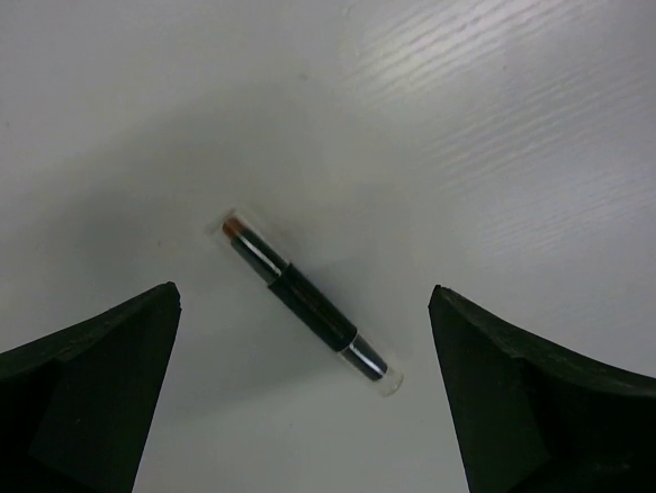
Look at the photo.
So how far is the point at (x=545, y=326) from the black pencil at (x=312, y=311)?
approx. 12.2 cm
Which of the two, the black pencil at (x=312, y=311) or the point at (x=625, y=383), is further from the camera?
the black pencil at (x=312, y=311)
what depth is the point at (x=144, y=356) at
approx. 12.1 cm
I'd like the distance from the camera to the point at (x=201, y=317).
approx. 22.5 cm
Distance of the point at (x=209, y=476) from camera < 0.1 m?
no
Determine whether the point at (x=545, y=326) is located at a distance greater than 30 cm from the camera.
no
